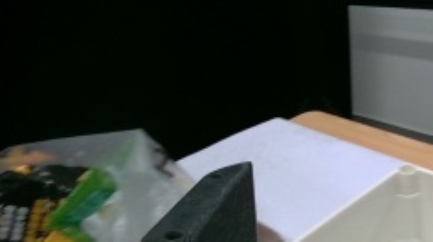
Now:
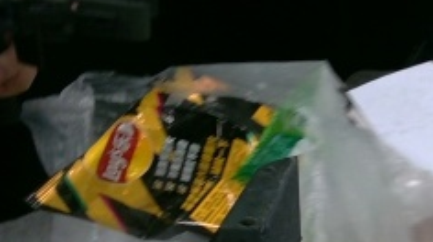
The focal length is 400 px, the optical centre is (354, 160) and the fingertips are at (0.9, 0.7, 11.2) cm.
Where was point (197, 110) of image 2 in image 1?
[24, 179]
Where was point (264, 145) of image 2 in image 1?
[81, 200]
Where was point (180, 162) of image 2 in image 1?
[9, 224]
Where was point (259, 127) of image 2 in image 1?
[83, 186]
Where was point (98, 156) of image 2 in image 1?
out of view
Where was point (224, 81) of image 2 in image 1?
[50, 153]
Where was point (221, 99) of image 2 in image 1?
[47, 168]
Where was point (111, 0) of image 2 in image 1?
out of view
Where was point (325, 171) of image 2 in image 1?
[127, 216]
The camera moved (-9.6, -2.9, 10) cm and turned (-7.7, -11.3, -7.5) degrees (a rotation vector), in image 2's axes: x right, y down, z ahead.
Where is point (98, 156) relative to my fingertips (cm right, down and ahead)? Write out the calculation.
Same point in image 1: out of view, so can't triangulate
Depth by eye ≈ 26.4 cm
Right of the camera ≈ -17.1 cm
Down from the camera ≈ -0.3 cm
From the fingertips = (right, down, depth) - fingertips = (-17.1, -0.3, 26.4) - (0.9, 0.7, 11.2) = (-18.0, -1.0, 15.2) cm
Between the fingers? no
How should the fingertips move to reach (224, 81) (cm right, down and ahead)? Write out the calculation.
Same point in image 1: (50, 153)
Lens distortion: small
Without the rotation = (50, 153) rotated by (7.7, 11.3, 7.5) degrees = (162, 72)
Shift in x = 162 - 224 = -62 px
Pixels from centre = 162 - 354 = -192 px
Depth = (focal length · move right - pixels from centre · move ahead) / shift = (400 · (-9.6) - (-192) · 10) / (-62) = (-3840 - (-1920)) / (-62) = -1920 / (-62) = 31.0 cm
Right of the camera = (x - centre x) · depth / focal length = (224 - 354) · 31.0 / 400 = -10.1 cm
Down from the camera = (y - centre y) · depth / focal length = (81 - 160) · 31.0 / 400 = -6.1 cm
From the fingertips = (right, down, depth) - fingertips = (-10.1, -6.1, 31.0) - (0.9, 0.7, 11.2) = (-11.0, -6.8, 19.8) cm
Between the fingers? no
